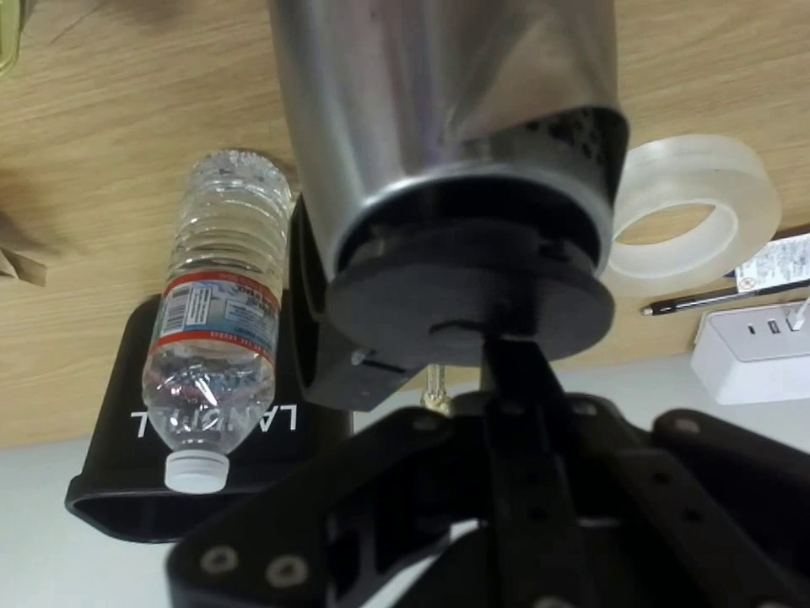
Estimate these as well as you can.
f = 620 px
Measured across, the lid at (197, 467) comes to 0.029 m.
The lid at (197, 467) sits 0.290 m from the camera.
